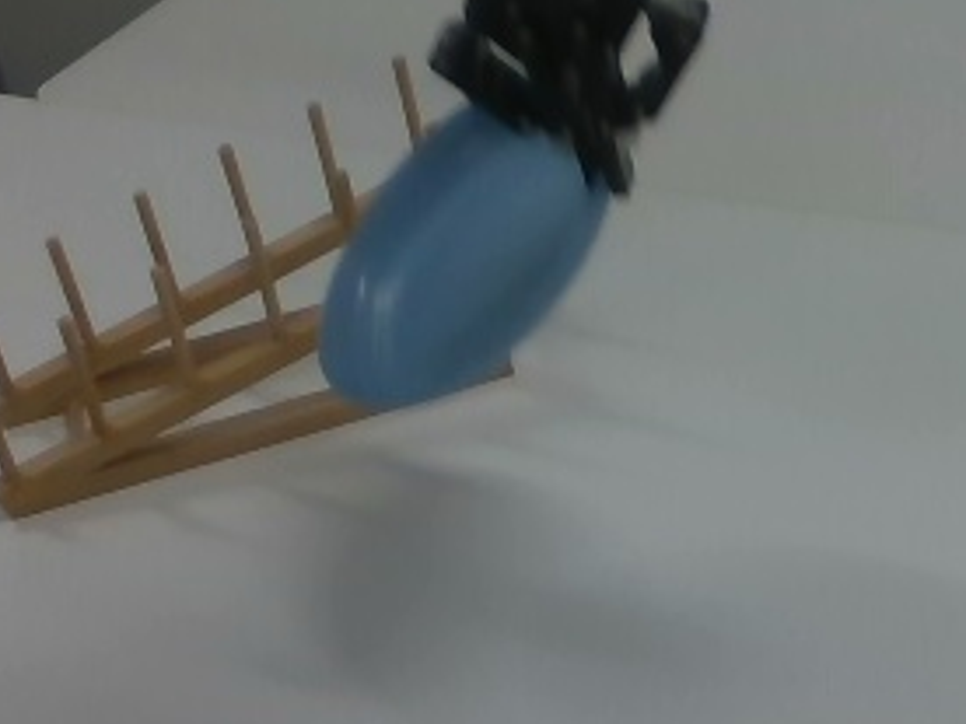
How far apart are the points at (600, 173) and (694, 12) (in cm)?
9.5
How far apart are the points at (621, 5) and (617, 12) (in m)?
0.004
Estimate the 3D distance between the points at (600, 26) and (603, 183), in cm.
8.9
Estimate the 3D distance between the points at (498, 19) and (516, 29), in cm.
1.2
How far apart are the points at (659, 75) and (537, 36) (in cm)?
5.7
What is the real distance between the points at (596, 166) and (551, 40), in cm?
7.2
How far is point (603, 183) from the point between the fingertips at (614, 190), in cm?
1.4
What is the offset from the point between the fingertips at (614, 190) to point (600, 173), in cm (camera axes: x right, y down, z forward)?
-0.6, -0.7, -1.8
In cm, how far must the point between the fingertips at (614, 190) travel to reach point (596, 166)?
2.3
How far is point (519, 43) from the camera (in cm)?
92.7
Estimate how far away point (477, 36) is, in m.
0.946
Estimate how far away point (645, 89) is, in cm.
94.3
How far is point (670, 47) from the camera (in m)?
0.927
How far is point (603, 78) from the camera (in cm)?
93.7
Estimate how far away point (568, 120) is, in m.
0.960
